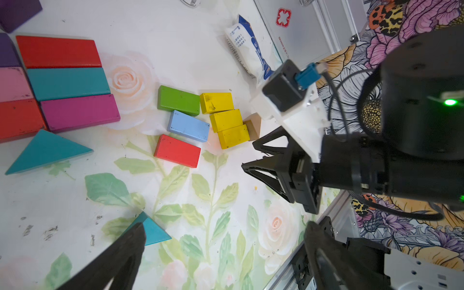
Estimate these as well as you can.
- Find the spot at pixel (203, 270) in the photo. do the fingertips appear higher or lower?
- higher
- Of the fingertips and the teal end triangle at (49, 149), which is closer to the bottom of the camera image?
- the fingertips
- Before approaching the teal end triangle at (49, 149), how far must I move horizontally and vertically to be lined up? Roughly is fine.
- left: 16 centimetres / up: 2 centimetres
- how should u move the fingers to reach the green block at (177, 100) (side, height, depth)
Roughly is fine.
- left: 7 centimetres / up: 3 centimetres / forward: 18 centimetres
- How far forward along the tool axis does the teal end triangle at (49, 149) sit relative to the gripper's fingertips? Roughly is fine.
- 6 centimetres
